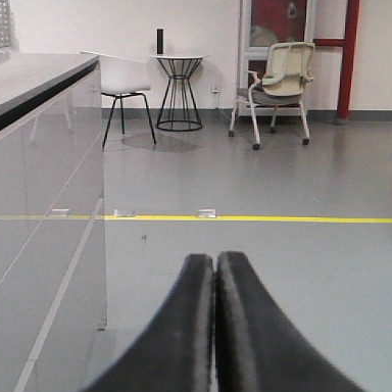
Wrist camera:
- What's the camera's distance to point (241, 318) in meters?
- 0.09 m
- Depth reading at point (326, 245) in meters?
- 2.52 m
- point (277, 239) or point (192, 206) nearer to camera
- point (277, 239)
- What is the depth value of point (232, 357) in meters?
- 0.09 m
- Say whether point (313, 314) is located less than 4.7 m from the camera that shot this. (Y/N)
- Y
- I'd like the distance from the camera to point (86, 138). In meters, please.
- 1.32 m
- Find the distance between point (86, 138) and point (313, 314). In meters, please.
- 1.12 m
